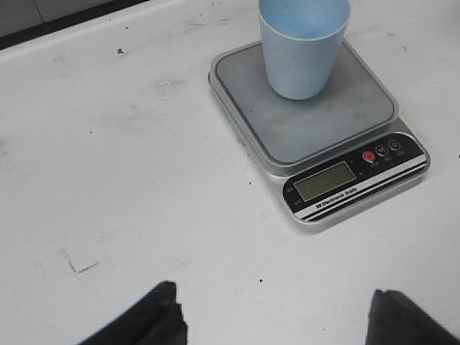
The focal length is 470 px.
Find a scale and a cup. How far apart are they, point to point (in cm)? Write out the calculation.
Scale: at (336, 152), depth ≈ 43.0 cm
Cup: at (300, 70), depth ≈ 39.8 cm
Offset in the image plane ≈ 7.3 cm
Depth offset = 43.0 − 39.8 = 3.2 cm
Total distance = √(offset in the image plane² + depth offset²) = √(7.3² + 3.2²) = 8.0 cm
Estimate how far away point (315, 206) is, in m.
0.409
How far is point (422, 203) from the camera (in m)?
0.440
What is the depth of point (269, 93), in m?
0.445
